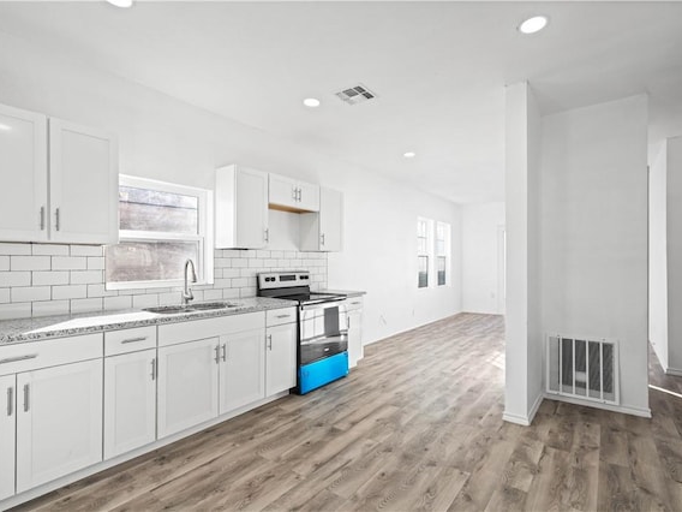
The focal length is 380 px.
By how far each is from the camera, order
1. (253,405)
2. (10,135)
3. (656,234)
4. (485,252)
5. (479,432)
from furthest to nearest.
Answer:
(485,252) → (656,234) → (253,405) → (479,432) → (10,135)

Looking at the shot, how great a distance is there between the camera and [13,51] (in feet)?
8.34

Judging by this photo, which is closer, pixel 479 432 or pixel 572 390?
pixel 479 432

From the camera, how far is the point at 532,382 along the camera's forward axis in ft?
10.3

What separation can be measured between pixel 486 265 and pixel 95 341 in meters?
8.25

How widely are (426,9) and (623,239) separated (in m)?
2.58

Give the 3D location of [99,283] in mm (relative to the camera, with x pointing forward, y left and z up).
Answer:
(2887, 1774, -198)

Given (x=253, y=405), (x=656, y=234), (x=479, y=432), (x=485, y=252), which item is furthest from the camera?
(x=485, y=252)

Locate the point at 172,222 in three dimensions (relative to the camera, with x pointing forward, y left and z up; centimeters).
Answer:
(348, 150, 30)

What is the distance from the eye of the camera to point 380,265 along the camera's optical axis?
6052mm

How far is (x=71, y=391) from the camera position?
2.22 meters

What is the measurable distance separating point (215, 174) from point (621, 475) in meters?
3.85

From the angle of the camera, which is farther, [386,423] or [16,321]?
[386,423]

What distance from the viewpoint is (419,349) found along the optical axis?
213 inches

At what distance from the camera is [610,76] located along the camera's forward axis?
2821 mm

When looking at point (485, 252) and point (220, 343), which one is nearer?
point (220, 343)

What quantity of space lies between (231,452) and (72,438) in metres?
0.92

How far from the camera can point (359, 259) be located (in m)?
5.60

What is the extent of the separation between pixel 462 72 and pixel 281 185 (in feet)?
6.72

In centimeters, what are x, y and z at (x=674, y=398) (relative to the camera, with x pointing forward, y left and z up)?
(340, -310, -132)

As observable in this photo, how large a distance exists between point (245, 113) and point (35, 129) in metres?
1.71

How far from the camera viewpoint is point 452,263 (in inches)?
345

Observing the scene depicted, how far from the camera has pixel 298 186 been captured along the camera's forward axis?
419 cm
